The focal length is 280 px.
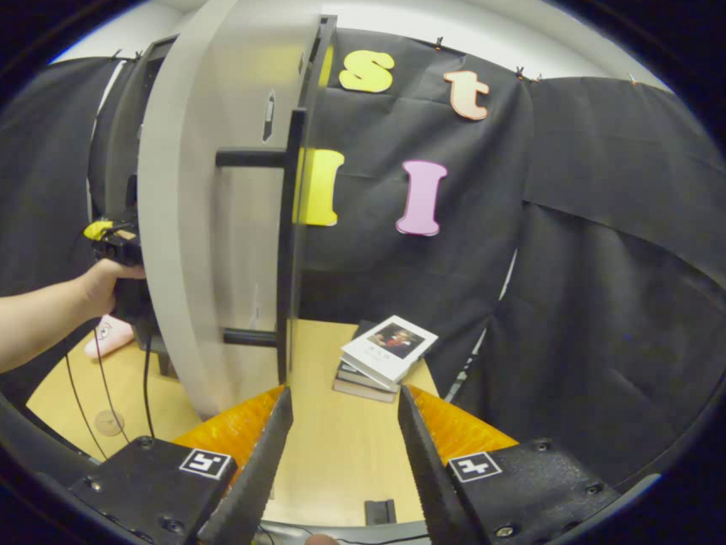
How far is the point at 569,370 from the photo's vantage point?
2.259 feet

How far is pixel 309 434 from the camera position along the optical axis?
459 millimetres

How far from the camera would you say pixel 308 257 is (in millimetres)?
928

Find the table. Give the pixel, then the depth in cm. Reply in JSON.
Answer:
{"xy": [344, 458], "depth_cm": 41.3}

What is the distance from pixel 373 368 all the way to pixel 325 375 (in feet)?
0.502

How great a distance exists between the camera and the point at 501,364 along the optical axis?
1.014m

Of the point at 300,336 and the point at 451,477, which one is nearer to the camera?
the point at 451,477

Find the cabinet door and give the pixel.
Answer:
(199, 230)

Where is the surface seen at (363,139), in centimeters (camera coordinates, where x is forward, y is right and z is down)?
(86.2, 1.1, -53.2)

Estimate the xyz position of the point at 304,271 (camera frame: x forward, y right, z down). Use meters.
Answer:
(0.939, -0.203, -0.004)

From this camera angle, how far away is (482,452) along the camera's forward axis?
7.2cm

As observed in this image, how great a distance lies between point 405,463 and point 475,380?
87.2cm

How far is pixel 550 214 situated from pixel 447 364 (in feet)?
2.887

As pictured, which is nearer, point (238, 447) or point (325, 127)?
point (238, 447)

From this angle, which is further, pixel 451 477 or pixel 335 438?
pixel 335 438

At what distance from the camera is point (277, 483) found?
0.325 meters

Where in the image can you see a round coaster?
(108, 423)

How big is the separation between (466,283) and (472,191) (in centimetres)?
41.8

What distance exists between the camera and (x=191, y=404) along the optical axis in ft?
1.458

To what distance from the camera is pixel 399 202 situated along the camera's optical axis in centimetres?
94.0
